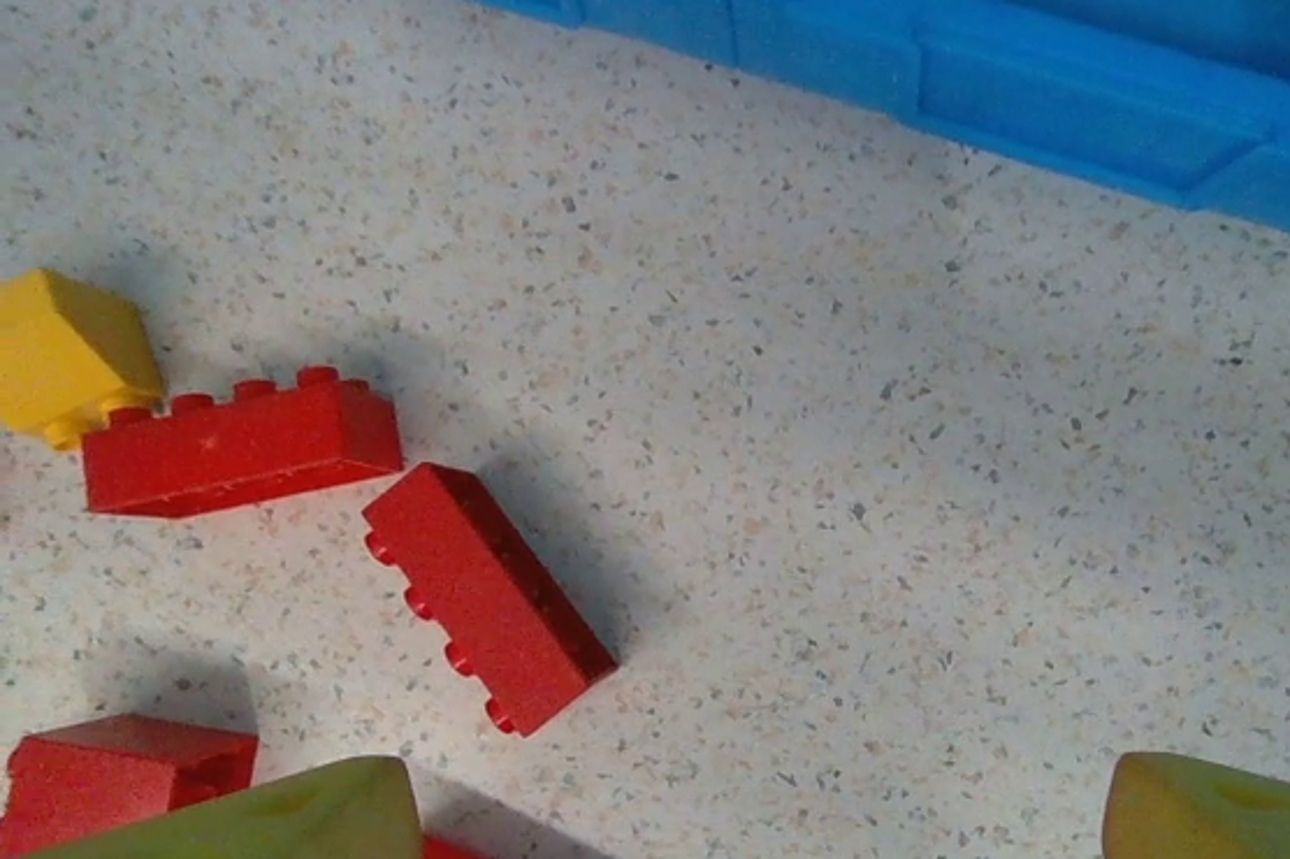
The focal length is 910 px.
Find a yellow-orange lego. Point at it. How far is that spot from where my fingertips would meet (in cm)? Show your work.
Where the fingertips would meet: pixel (759, 802), depth ≈ 9.3 cm
Yellow-orange lego: pixel (75, 349), depth ≈ 22.1 cm
Ahead = object depth - fingertip depth = 22.1 - 9.3 = 12.8 cm
Right of the fingertips ≈ -16.6 cm
Down from the fingertips ≈ -6.3 cm
Distance = sqrt(ahead^2 + right^2 + down^2) = sqrt(12.8^2 + (-16.6)^2 + (-6.3)^2) = 21.9 cm
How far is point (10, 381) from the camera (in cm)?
22.1
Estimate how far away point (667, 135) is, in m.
0.24
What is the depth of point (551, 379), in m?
0.24
